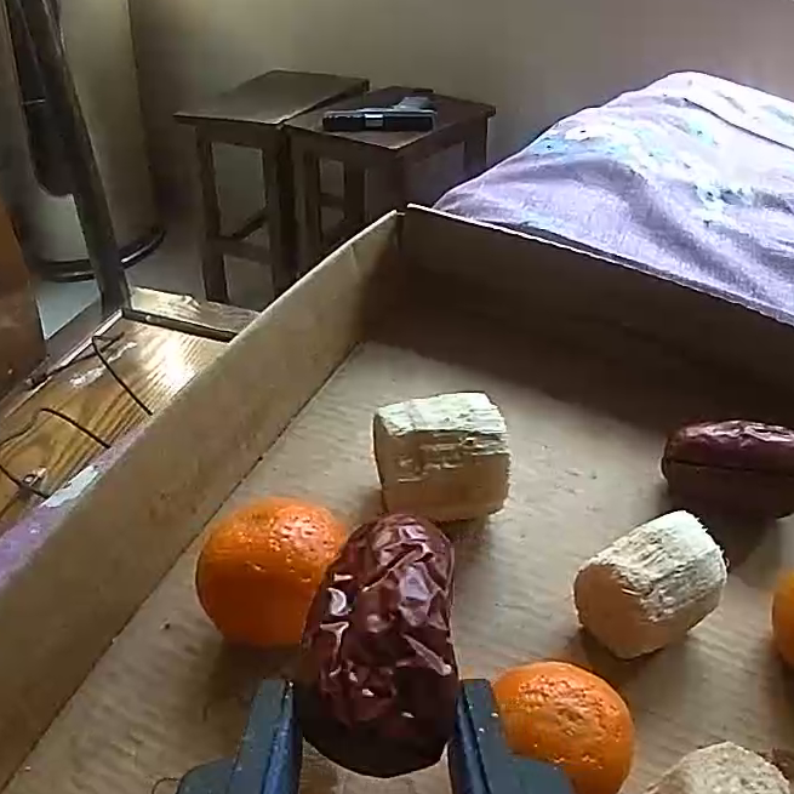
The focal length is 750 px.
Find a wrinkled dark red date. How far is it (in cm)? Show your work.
Position in the image: (380, 666)
Endpoints: (302, 645), (451, 645)
Size in the image = 451 − 302 = 149 px
Physical size ≈ 2.3 cm
Depth = focal length × physical size ÷ size in the image = 750 × 2.3 ÷ 149 = 11.6 cm
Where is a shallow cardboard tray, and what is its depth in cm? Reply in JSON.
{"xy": [90, 683], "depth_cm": 16.9}
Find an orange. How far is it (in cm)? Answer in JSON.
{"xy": [561, 715], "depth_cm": 13.7}
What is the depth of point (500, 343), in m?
0.26
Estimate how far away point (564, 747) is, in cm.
13.3
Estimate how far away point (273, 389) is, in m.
0.22
